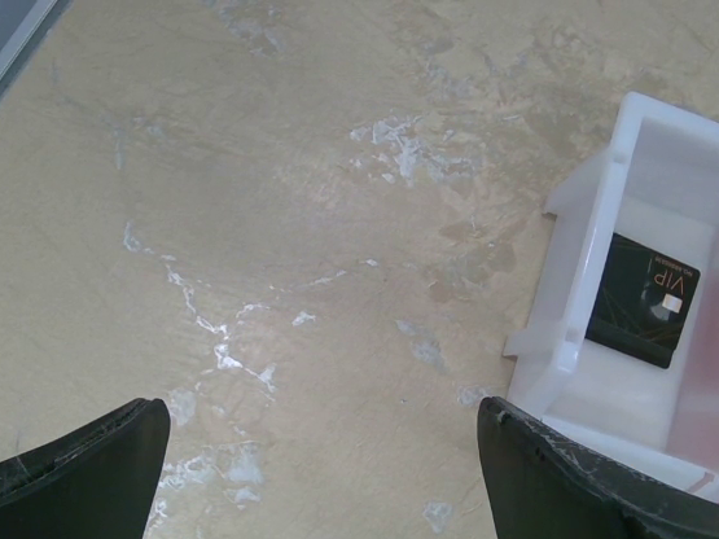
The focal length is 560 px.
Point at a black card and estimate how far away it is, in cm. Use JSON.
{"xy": [648, 284], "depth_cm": 33.0}
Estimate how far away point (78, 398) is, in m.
0.304
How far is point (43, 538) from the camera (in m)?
0.087
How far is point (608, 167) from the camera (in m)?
0.260
